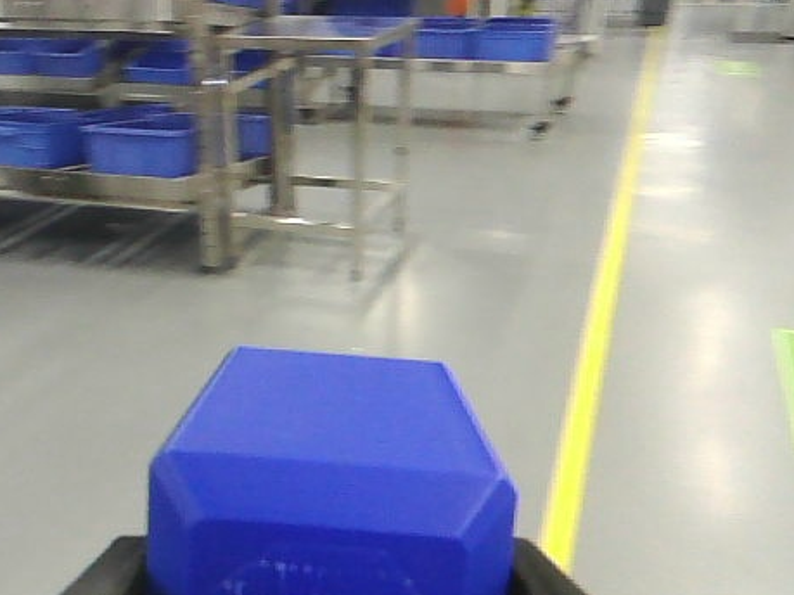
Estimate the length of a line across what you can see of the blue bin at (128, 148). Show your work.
Actual size ~ 38.0 cm
Edge pixels: (87, 152), (196, 143)
Size in pixels = sqrt((196 - 87)**2 + (152 - 143)**2) = 109 px
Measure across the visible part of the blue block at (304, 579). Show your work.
Actual size ~ 4.4 cm
Edge pixels: (149, 568), (504, 594)
Size in pixels = sqrt((504 - 149)**2 + (594 - 568)**2) = 356 px
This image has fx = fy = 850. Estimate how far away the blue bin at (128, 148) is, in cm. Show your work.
Distance from the camera = focal length * actual size / size in pixels = 850 * 38.0 / 109 = 296.3 cm
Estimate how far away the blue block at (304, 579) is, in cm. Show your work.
Distance from the camera = focal length * actual size / size in pixels = 850 * 4.4 / 356 = 10.5 cm
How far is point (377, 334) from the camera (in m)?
2.564
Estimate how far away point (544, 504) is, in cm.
181.7
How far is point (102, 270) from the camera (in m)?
3.095
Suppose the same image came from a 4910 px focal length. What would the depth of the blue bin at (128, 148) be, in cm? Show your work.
Distance from the camera = focal length * actual size / size in pixels = 4910 * 38.0 / 109 = 1711.7 cm
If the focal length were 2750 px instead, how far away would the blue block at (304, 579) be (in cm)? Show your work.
Distance from the camera = focal length * actual size / size in pixels = 2750 * 4.4 / 356 = 34.0 cm
